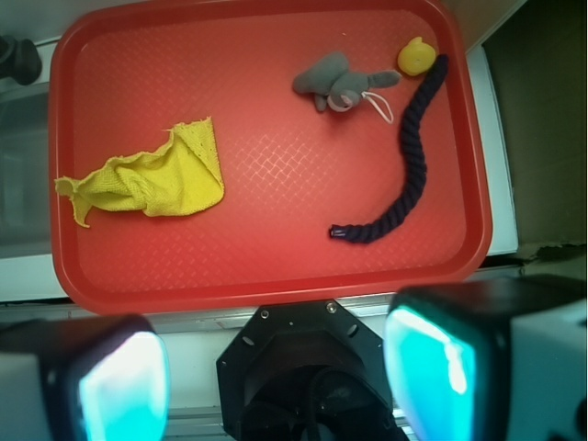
Operator: Camera-to-red plastic tray at [275, 277] range, in m?
Robot: Somewhere near 0.289m.
Operator: Could you estimate how far the spot at pixel [59, 55] is from the camera, in m?
Robot: Depth: 0.284m.
Operator: What is the direct line distance between the spot at pixel [426, 239] and the red plastic tray at [275, 277], in m?
Robot: About 0.154m.
Operator: What distance separates the spot at pixel [426, 239] from the camera, in m?
Robot: I'd estimate 0.295m.
Operator: camera to the spot at pixel [228, 220] distance pls
In m, please.
Robot: About 0.291m from the camera.
Operator: depth from camera for the spot at pixel [265, 28]
In m, please.
Robot: 0.303m, roughly.
